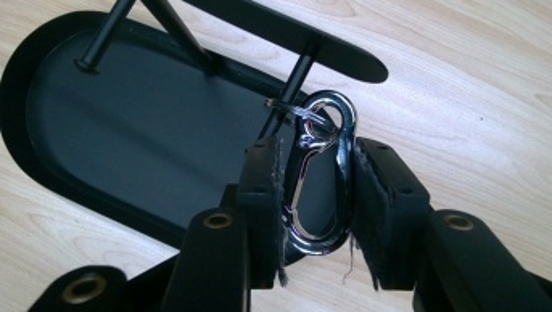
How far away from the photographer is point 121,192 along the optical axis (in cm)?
31.0

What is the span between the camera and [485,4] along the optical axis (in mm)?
300

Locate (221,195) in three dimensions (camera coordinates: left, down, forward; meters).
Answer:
(0.047, 0.034, 0.303)

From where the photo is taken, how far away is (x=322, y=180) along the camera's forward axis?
0.975 ft

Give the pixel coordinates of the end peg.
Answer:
(290, 95)

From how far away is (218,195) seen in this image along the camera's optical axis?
30.3 centimetres

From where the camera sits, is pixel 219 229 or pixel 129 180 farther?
pixel 129 180

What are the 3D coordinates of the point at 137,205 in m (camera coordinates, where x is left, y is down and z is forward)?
(0.120, 0.043, 0.308)

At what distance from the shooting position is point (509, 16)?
29.8 centimetres

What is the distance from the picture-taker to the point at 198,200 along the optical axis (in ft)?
0.997

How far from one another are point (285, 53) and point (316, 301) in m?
0.215

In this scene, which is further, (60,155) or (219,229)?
(60,155)

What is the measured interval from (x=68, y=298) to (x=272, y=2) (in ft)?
0.997

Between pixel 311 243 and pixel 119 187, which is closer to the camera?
pixel 311 243

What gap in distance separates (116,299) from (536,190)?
0.339 meters

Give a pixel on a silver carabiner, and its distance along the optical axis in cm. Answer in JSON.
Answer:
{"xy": [319, 174], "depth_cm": 29.8}

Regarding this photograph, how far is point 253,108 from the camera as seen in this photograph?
0.304 metres

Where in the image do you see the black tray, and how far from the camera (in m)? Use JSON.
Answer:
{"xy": [13, 123], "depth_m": 0.311}

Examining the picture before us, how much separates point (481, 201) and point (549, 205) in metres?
0.057

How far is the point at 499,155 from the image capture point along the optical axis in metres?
0.292
